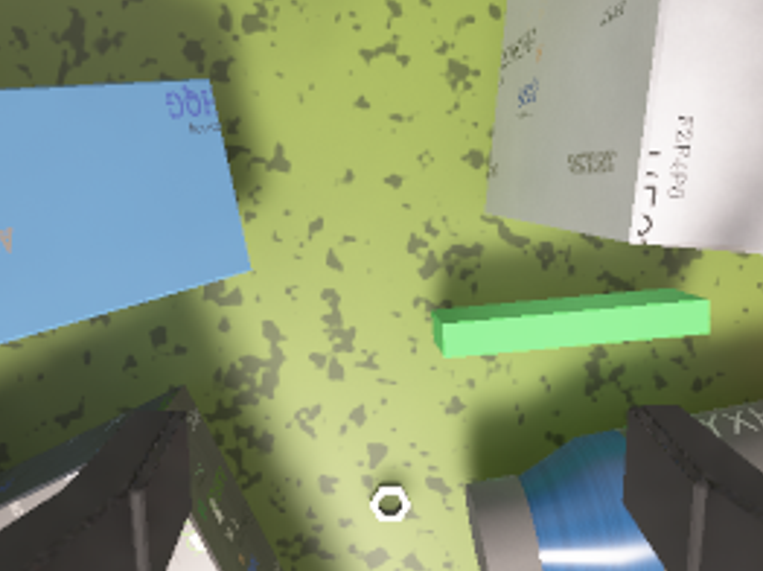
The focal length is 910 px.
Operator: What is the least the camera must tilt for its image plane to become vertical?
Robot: 83 degrees.
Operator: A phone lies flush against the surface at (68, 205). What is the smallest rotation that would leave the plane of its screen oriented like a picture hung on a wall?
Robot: 39 degrees.
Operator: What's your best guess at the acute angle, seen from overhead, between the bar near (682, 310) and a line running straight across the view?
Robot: 5 degrees.
